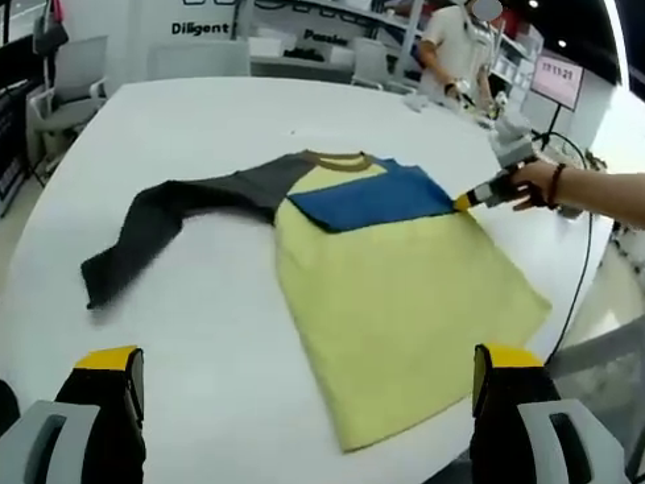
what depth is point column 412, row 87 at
roughly 86.3 in

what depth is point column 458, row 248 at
roughly 14.8 in

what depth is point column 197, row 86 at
roughly 29.4 in

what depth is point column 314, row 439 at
roughly 6.8 in

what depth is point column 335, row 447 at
roughly 6.7 in

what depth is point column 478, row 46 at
roughly 44.7 in

